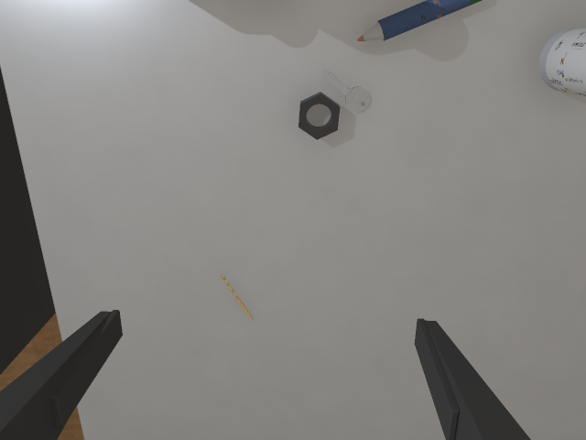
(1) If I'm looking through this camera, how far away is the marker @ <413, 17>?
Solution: About 44.7 cm.
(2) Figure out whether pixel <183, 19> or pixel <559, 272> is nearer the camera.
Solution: Pixel <183, 19>.
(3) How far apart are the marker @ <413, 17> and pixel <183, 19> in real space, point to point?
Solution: About 21.4 cm.
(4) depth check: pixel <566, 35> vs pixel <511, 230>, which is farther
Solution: Pixel <511, 230>.
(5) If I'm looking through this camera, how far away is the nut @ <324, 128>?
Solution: About 48.2 cm.
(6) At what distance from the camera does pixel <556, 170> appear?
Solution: About 51.3 cm.
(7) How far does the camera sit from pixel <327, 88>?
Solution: About 48.8 cm.
